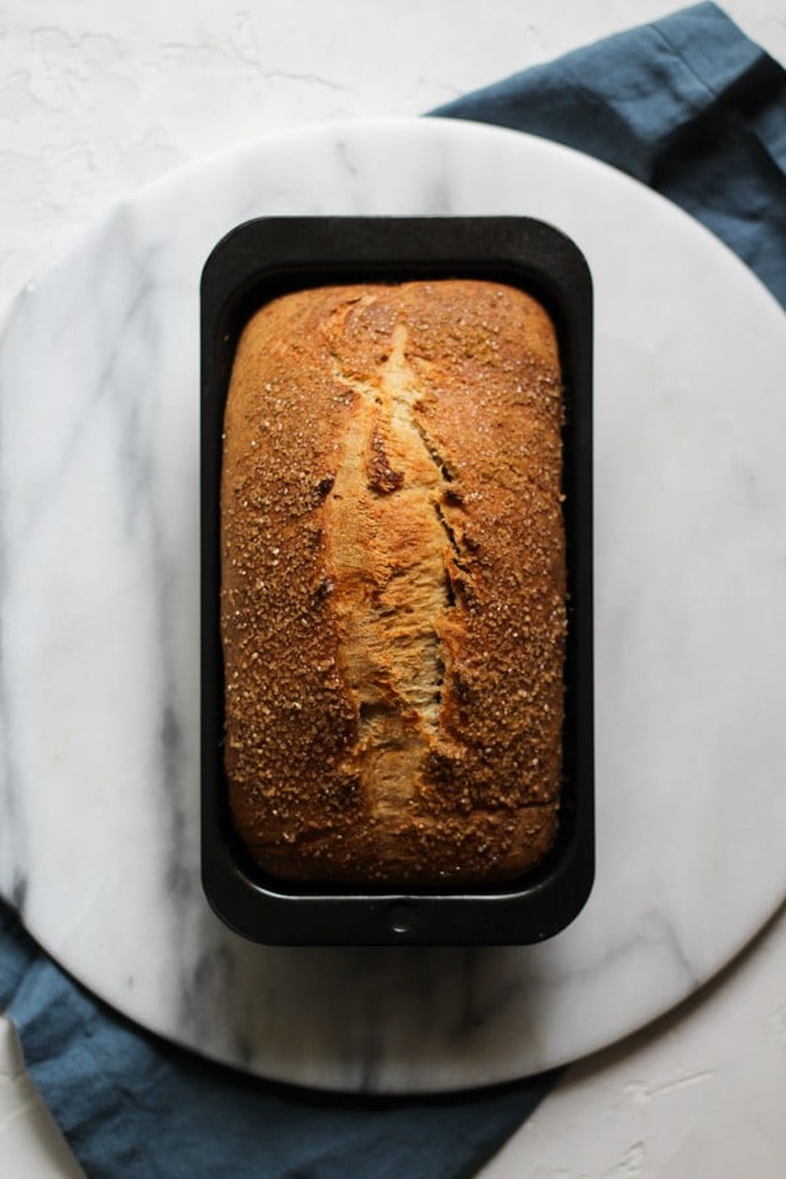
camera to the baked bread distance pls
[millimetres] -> About 634 mm
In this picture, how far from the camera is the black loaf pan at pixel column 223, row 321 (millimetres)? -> About 662 mm
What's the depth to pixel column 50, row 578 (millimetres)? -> About 732 mm
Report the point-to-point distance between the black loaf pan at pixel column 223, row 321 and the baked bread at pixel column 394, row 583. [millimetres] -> About 115 mm
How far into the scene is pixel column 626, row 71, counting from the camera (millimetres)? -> About 754 mm
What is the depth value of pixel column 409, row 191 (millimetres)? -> About 733 mm
